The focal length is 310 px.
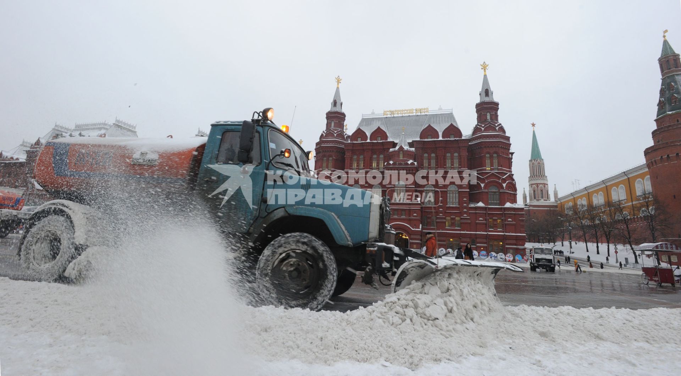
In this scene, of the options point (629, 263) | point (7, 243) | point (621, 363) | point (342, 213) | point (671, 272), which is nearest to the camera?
point (621, 363)

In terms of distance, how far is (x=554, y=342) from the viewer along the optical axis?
338cm

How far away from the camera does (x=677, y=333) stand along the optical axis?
3.96 metres

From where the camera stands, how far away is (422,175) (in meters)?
40.3

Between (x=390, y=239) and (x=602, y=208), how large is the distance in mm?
66276

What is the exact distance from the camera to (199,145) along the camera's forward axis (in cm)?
464

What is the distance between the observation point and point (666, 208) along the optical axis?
44375mm

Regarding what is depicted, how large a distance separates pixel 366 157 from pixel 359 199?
1577 inches

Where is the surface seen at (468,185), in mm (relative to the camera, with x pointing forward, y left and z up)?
(38781, -15923, 310)

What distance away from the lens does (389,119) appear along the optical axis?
50000mm

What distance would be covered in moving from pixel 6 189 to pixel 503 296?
33.7ft

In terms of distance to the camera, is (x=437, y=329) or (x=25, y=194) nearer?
(x=437, y=329)

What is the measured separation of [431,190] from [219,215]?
1471 inches

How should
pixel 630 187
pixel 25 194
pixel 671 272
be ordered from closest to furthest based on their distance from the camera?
pixel 25 194 < pixel 671 272 < pixel 630 187

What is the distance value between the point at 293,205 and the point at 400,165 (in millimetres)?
36021

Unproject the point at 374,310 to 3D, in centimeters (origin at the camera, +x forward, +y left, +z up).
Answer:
(351, -38, -139)

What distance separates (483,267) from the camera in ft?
14.6

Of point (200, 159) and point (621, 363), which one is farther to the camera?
point (200, 159)

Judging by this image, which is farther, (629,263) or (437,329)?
(629,263)

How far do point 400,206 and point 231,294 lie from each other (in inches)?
1371

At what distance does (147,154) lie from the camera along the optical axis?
452cm

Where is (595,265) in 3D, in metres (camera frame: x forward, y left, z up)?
(36.84, -30.23, -9.17)

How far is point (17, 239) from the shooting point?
5426 millimetres
